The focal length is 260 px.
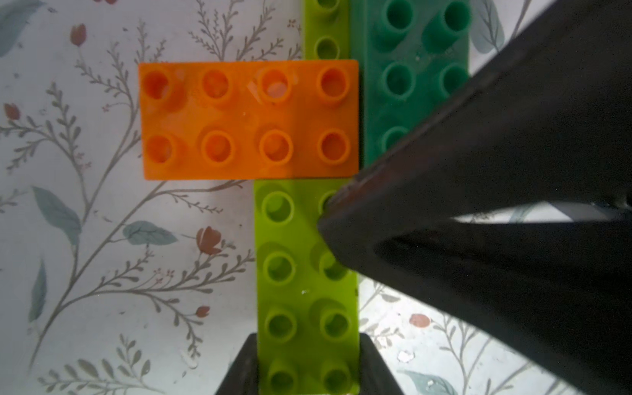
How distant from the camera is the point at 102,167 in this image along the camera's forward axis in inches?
4.19

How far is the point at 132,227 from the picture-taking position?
0.11 m

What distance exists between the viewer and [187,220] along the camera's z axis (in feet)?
0.36

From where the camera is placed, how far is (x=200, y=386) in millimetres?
114

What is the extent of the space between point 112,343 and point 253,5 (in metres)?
0.15

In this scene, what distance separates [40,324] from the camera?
111 millimetres

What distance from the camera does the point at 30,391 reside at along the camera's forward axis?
11.3cm

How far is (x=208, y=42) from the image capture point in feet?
0.34

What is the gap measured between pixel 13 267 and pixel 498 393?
224 millimetres

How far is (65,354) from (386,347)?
0.14m

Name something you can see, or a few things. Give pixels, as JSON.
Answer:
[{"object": "dark green brick", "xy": [407, 52]}, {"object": "orange brick", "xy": [249, 118]}, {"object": "lime green brick", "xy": [304, 275]}]

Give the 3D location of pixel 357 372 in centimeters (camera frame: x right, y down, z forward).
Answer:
(1.2, 4.7, 7.2)

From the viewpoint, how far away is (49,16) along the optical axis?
102mm

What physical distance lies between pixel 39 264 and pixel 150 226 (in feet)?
0.17

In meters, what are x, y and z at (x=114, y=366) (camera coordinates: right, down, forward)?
(-0.090, 0.072, 0.113)
